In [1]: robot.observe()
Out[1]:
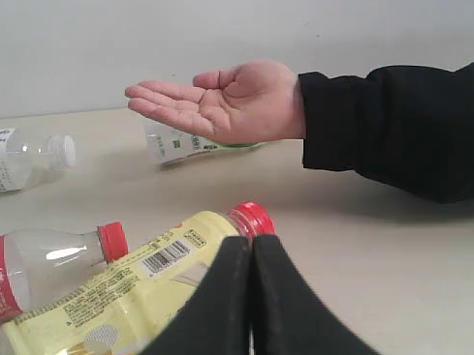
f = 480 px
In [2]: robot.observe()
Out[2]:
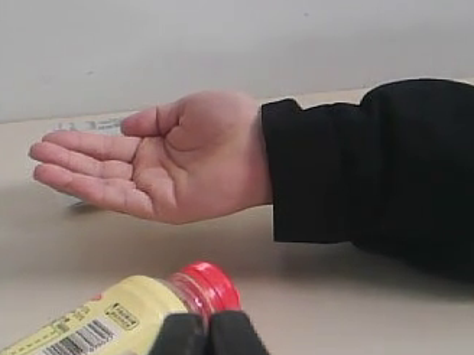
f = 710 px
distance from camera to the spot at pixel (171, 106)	17.0 inches
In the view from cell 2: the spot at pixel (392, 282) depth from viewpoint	17.6 inches
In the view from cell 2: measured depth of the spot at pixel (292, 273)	18.1 inches
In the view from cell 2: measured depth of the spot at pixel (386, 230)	15.5 inches
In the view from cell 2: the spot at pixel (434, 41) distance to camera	26.9 inches
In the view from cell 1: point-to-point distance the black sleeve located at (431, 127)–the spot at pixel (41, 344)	11.0 inches
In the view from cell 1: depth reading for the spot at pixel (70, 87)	28.0 inches
